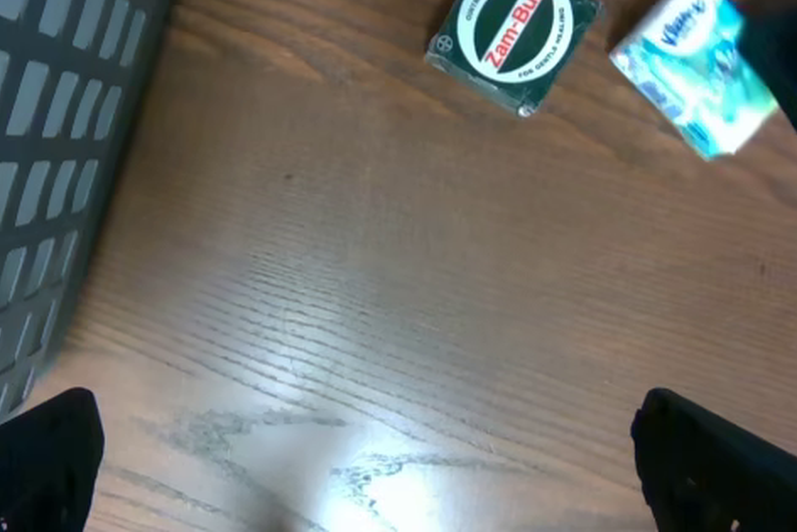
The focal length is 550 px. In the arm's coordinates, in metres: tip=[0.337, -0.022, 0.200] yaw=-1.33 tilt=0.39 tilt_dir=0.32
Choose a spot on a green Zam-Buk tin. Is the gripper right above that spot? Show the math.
Green Zam-Buk tin: at (520, 17)
Spot straight below the gripper: (373, 265)
Error right in the image ≈ 0.071 m
Error up in the image ≈ 0.125 m
Image right, in the arm's axes = (cos(yaw), sin(yaw)) = (cos(-1.33), sin(-1.33)) = (0.238, -0.971)
Image up, in the arm's axes = (-sin(yaw), cos(yaw)) = (0.971, 0.238)
Move = error right × image right + error up × image up = 0.071 × (0.238, -0.971) + 0.125 × (0.971, 0.238) = (0.138, -0.039) m
Goal = tip + move = (0.337, -0.022) + (0.138, -0.039) = (0.475, -0.061) m
Length of the move = √(0.138² + (-0.039)²) = 0.143 m
Lined up (within 0.02 m)? 0.143 ≥ 0.02, so no
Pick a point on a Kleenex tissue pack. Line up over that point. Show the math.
Kleenex tissue pack: at (679, 59)
Spot straight below the gripper: (373, 265)
Error right in the image ≈ 0.146 m
Error up in the image ≈ 0.105 m
Image right, in the arm's axes = (cos(yaw), sin(yaw)) = (cos(-1.33), sin(-1.33)) = (0.238, -0.971)
Image up, in the arm's axes = (-sin(yaw), cos(yaw)) = (0.971, 0.238)
Move = error right × image right + error up × image up = 0.146 × (0.238, -0.971) + 0.105 × (0.971, 0.238) = (0.137, -0.117) m
Goal = tip + move = (0.337, -0.022) + (0.137, -0.117) = (0.474, -0.139) m
Length of the move = √(0.137² + (-0.117)²) = 0.180 m
Lined up to begin with (within 0.02 m)? 0.180 ≥ 0.02, so no
